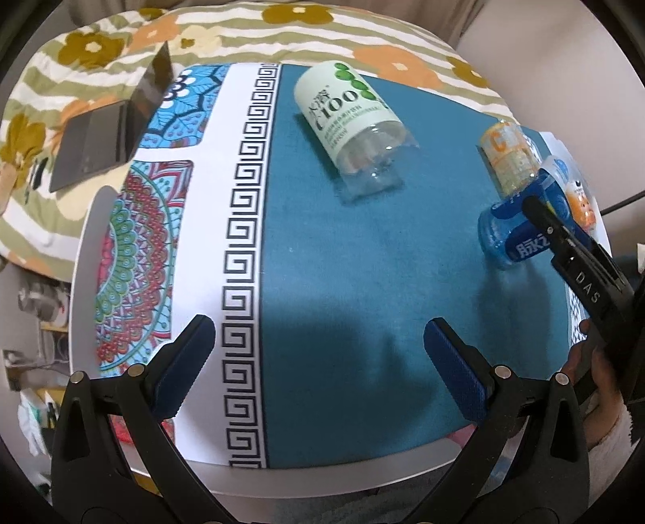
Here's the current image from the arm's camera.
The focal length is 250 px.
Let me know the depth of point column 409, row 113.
Estimated at 24.6 centimetres.
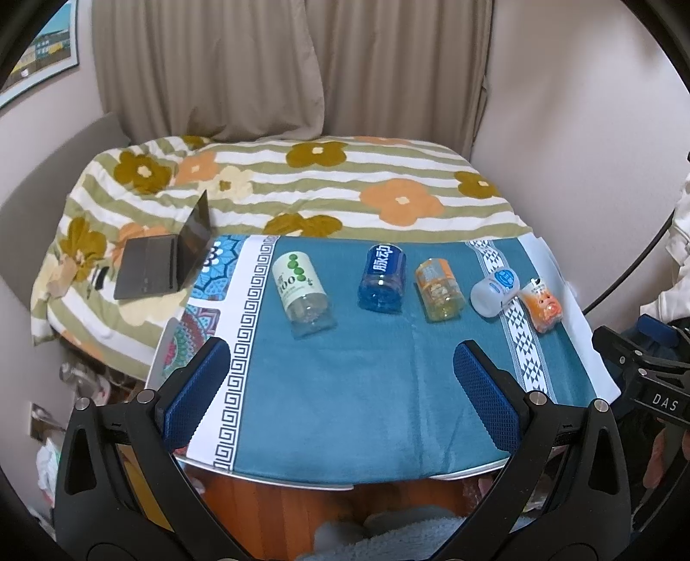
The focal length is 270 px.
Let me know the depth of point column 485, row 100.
Estimated at 110.3 centimetres.
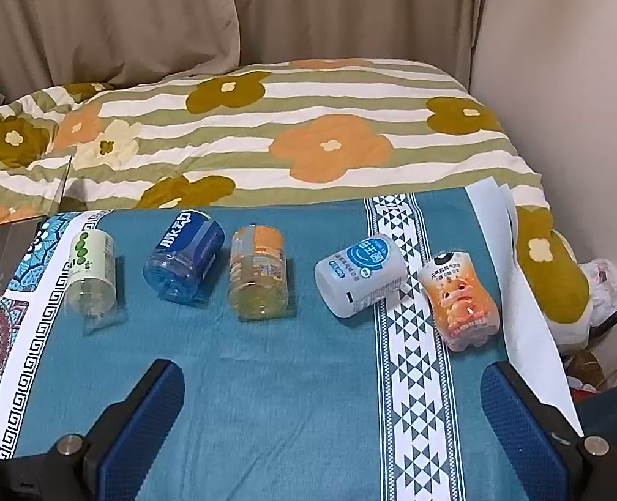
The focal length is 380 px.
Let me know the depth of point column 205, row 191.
Estimated at 82.1 centimetres.
